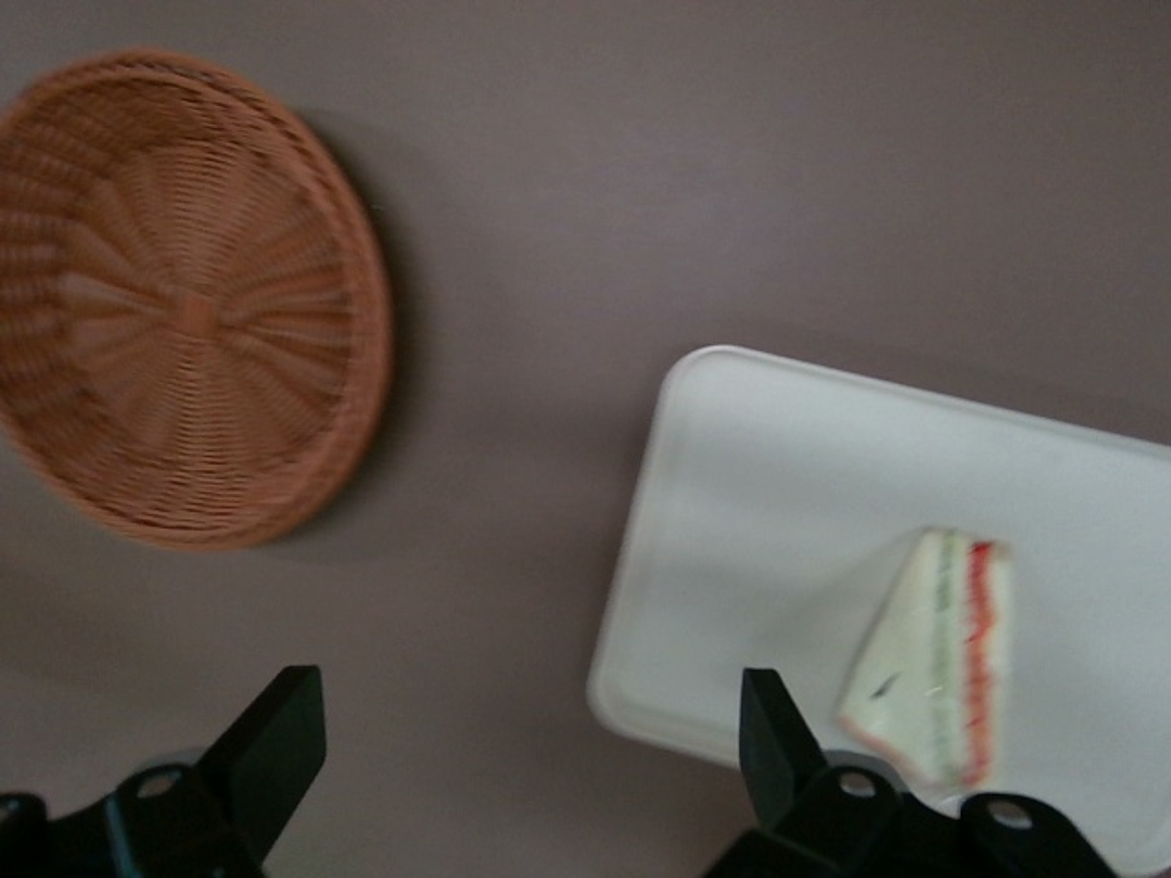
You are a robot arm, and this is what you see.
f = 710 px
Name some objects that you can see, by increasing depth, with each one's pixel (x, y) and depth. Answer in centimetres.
1. white plastic tray: [778, 503]; 43.5 cm
2. brown wicker basket: [194, 317]; 46.2 cm

